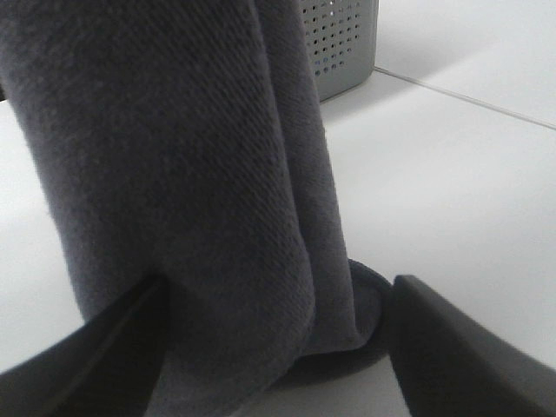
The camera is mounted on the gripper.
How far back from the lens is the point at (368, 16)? Roughly 347 mm.
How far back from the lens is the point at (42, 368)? Roughly 73 mm.
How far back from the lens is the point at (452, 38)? Roughly 433 mm.
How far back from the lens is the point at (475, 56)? Roughly 391 mm.
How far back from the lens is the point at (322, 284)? Roughly 142 mm.
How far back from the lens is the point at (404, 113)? Roughly 331 mm.
